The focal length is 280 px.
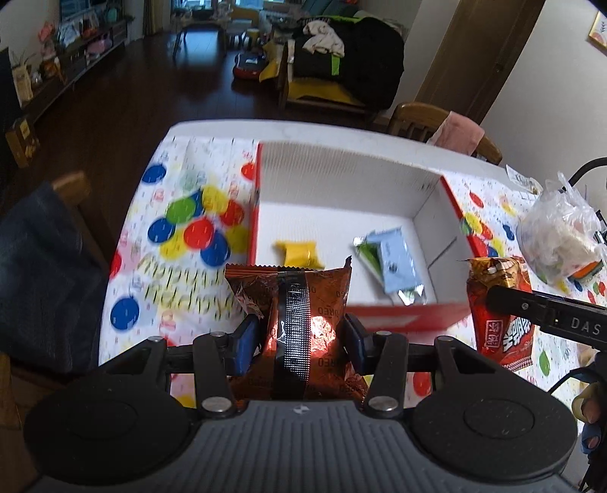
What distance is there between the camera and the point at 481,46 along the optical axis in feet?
4.931

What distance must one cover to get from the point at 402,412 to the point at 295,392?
6.4 cm

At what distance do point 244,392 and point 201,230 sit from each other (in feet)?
0.952

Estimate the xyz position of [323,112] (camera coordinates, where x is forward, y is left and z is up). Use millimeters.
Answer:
(2005, -177, 1085)

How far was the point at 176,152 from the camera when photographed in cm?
44.5

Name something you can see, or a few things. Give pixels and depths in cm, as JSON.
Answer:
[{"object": "table", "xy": [379, 143], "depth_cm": 59.3}, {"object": "brown Oreo packet", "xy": [304, 303], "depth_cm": 13.0}, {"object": "red-edged white box", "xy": [342, 171], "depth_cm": 38.1}, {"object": "yellow packet", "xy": [300, 252], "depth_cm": 35.3}, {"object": "light blue packet", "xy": [395, 262], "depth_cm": 35.7}]

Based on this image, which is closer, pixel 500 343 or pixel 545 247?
pixel 500 343

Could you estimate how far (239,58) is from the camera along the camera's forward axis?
226.2cm

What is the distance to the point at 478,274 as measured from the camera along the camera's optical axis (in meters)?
0.196

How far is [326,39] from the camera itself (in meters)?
1.439

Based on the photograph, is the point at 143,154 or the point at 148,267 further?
the point at 143,154

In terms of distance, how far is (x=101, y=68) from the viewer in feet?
6.934

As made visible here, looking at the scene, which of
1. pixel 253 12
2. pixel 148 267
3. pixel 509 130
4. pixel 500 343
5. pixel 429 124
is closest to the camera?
pixel 500 343

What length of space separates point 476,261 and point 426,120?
31.71 inches

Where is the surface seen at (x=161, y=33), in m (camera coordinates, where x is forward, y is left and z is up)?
(2.953, 2.128, 3.339)

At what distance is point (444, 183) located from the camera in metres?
0.378

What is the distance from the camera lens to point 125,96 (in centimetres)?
179.7

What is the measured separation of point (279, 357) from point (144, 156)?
171.9 cm
